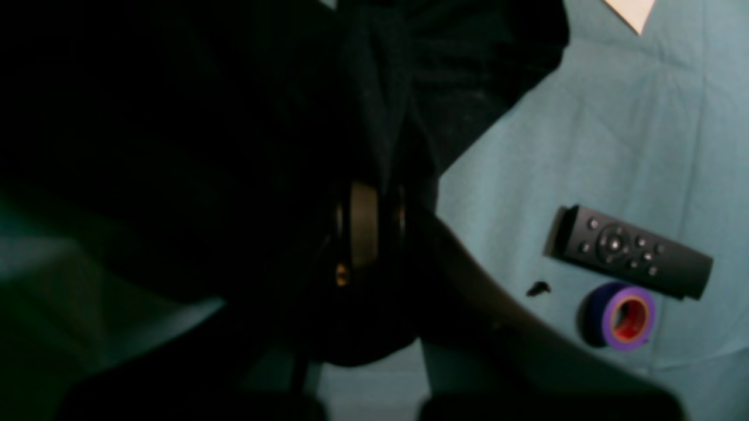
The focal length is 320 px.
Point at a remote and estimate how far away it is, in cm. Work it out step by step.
Position in the image: (604, 244)
Opposite edges: (625, 280), (641, 228)
Size in pixels = √((641 − 625)² + (280 − 228)²) = 54 px
Physical size ≈ 4.3 cm
Distance from the camera = focal length × physical size / size in pixels = 320 × 4.3 / 54 = 25.5 cm
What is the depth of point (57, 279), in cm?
16.8
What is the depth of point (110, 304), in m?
0.176
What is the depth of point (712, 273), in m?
0.297
